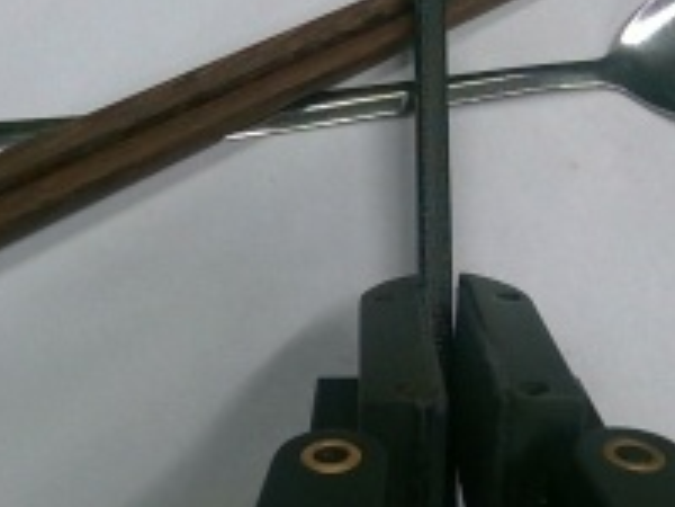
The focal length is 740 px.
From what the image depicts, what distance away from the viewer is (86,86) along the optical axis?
0.135 m

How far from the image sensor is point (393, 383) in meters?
0.078

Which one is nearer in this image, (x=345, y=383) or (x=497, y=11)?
(x=345, y=383)

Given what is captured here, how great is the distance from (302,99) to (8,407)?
0.231ft

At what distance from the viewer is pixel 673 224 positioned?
0.128 m

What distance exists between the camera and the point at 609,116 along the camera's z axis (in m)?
0.137

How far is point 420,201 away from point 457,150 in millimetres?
14

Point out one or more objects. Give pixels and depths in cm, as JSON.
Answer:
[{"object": "thin black chopstick", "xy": [430, 106], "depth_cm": 13.0}]

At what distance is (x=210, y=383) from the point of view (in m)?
0.112

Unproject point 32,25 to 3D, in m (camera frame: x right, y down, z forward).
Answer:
(-0.056, -0.042, 0.140)

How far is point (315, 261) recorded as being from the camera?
0.122 meters

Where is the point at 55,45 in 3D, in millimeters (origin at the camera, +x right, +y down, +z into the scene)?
(-51, -38, 138)

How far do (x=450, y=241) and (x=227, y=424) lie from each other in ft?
0.144

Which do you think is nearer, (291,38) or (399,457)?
(399,457)

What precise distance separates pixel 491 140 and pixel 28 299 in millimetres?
83

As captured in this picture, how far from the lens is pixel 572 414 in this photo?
73 millimetres

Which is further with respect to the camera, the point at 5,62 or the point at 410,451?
the point at 5,62

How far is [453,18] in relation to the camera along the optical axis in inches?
5.64
